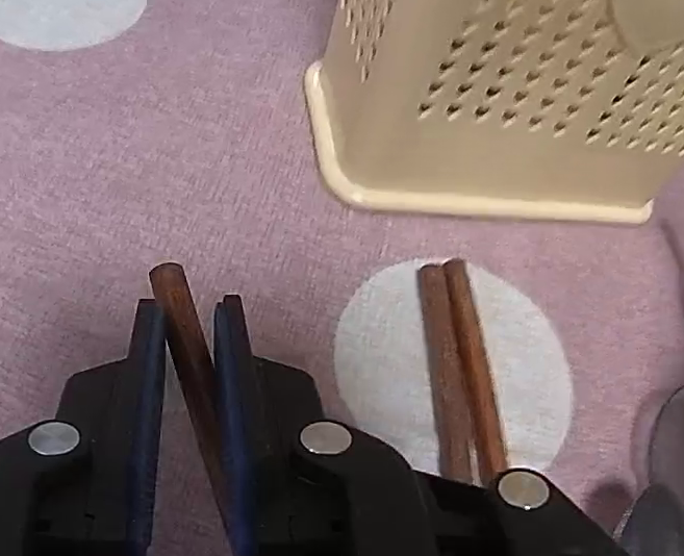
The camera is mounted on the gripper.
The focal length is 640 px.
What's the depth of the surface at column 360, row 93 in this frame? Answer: 16.2 cm.
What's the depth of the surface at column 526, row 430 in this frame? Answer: 16.2 cm.
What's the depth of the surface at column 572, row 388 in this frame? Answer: 17.3 cm.
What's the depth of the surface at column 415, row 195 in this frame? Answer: 18.6 cm.
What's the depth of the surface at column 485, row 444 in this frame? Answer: 15.1 cm.
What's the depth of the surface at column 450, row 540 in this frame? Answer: 7.6 cm.
